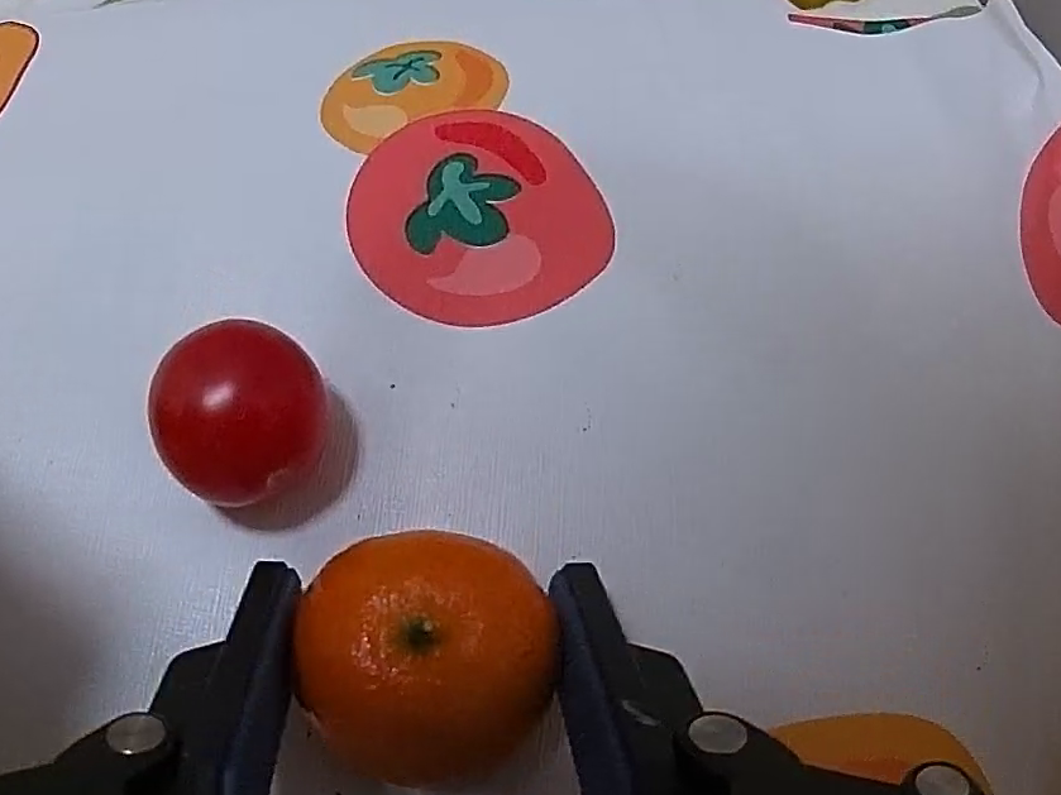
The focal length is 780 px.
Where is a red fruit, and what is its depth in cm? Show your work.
Position in the image: (235, 400)
Opposite edges: (190, 333), (284, 489)
Span in the image = sqrt((284 - 190)**2 + (489 - 333)**2) = 182 px
Physical span ~ 3.1 cm
Depth = focal length * physical span / span in the image = 780 * 3.1 / 182 = 13.3 cm
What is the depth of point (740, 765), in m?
0.071
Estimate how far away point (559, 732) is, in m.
0.116
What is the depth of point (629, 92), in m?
0.185
